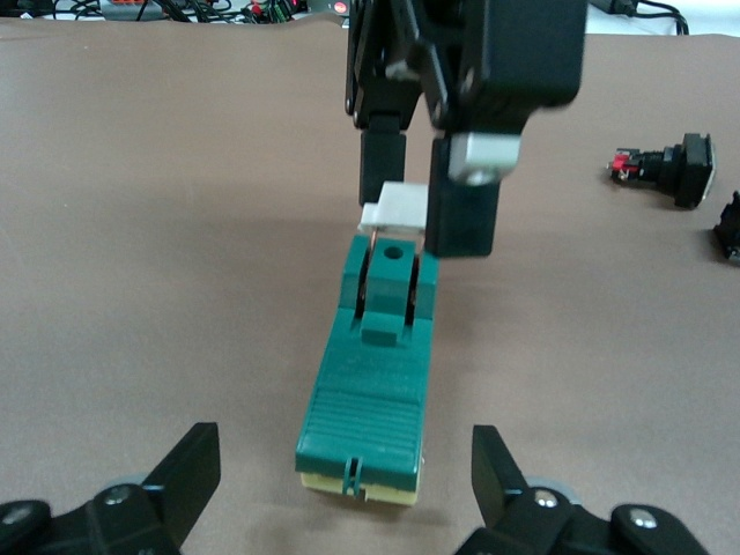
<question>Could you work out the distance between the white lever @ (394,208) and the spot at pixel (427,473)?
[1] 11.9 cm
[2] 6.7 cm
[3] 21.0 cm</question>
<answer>1</answer>
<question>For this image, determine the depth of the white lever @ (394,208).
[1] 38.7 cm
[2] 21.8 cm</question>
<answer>2</answer>
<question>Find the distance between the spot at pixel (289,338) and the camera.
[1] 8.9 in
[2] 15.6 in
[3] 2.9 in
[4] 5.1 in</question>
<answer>1</answer>
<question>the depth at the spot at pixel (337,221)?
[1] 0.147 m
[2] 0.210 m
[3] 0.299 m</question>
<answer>3</answer>
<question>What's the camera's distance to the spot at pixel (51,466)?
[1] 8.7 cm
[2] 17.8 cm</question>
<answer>2</answer>
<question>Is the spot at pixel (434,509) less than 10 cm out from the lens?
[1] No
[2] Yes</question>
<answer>1</answer>
